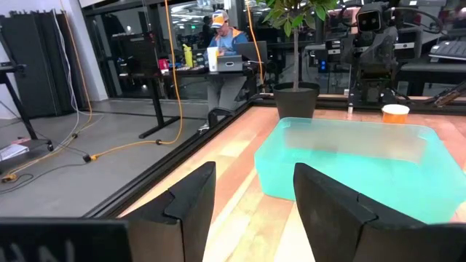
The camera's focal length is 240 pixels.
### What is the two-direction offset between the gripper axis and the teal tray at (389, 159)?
You'd move 26.8cm right and 13.4cm down.

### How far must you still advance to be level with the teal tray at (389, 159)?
Around 28.7cm to go.

